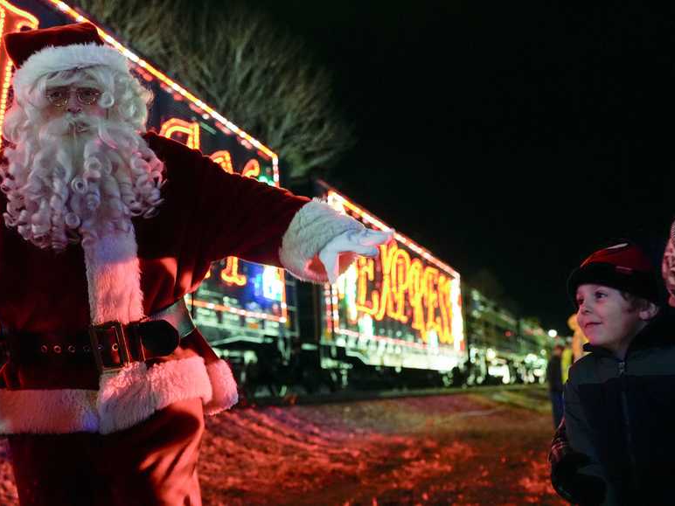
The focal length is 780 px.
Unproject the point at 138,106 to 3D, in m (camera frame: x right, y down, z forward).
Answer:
(-0.71, -0.52, 2.75)

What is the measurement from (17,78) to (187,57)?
2652 cm

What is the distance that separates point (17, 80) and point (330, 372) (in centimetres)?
1478

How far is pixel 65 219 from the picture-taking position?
93.0 inches

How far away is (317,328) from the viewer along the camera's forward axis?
54.1ft

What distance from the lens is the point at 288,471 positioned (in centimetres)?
740

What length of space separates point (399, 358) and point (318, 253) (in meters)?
20.6

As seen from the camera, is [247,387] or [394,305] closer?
[247,387]

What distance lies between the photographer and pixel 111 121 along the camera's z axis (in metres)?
2.64

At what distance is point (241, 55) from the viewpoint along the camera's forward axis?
29.1 meters

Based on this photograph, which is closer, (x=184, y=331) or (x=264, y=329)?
(x=184, y=331)

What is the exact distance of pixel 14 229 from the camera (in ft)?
8.05

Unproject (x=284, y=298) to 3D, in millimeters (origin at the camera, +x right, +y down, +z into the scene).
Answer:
(-956, 819, 14017)

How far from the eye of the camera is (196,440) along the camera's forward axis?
7.68 ft

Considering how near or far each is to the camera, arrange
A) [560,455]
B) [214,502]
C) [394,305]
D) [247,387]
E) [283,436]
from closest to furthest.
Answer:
1. [560,455]
2. [214,502]
3. [283,436]
4. [247,387]
5. [394,305]

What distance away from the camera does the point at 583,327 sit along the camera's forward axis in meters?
2.85

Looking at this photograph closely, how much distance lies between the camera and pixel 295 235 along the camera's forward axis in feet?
8.41

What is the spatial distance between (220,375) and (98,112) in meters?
0.99

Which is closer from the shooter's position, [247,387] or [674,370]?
[674,370]

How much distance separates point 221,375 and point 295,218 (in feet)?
1.89

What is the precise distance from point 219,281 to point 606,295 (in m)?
9.15

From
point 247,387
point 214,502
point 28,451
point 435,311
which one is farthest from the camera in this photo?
point 435,311

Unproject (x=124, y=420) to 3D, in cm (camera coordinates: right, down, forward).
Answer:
(-60, 48, 218)
